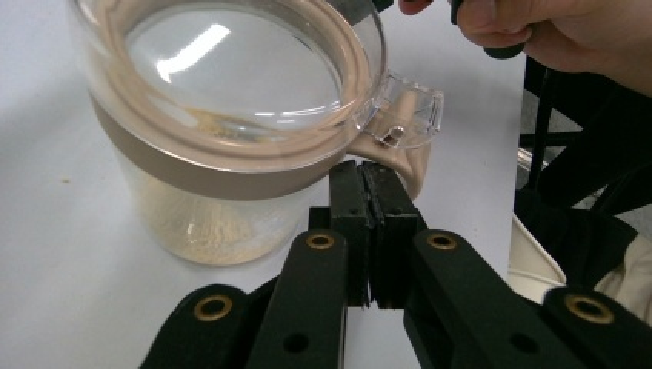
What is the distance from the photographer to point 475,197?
0.227m

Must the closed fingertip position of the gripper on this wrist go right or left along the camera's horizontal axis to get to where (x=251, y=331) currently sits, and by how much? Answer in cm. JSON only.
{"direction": "left", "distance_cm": 2.3}

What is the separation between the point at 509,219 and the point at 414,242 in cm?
19.2

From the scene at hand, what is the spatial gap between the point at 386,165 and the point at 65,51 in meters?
0.186

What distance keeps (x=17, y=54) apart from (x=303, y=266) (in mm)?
203

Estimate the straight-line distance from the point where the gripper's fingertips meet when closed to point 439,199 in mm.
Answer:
123

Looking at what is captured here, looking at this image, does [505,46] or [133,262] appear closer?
[133,262]

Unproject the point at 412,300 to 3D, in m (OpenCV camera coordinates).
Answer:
(0.020, 0.026, 0.076)

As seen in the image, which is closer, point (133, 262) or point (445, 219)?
point (133, 262)

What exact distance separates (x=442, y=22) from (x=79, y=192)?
31.5 centimetres

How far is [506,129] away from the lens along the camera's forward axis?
272mm

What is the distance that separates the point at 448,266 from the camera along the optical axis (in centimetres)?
6.2

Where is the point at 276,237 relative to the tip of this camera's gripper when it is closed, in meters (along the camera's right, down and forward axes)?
(-0.035, 0.024, 0.055)

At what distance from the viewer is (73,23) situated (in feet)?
0.611

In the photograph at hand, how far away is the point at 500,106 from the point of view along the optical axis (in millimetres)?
282

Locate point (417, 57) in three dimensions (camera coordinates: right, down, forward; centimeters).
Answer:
(7.6, -10.5, 27.6)

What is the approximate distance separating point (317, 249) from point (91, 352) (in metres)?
0.117

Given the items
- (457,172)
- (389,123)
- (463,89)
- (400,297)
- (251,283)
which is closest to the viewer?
(400,297)

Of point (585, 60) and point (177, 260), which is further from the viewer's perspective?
point (585, 60)

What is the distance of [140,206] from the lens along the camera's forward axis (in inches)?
6.10

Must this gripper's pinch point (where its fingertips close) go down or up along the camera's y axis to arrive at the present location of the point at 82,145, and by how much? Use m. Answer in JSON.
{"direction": "up", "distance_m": 0.021}

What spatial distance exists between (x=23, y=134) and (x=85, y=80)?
0.039 m

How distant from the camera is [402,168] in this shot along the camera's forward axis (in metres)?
0.111

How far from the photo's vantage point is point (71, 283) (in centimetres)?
13.4

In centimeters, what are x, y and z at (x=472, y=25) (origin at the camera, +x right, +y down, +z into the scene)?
(6.7, -7.2, 15.0)

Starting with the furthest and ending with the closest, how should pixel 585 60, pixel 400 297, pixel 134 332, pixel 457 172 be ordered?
pixel 457 172, pixel 585 60, pixel 134 332, pixel 400 297

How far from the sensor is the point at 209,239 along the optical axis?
154 millimetres
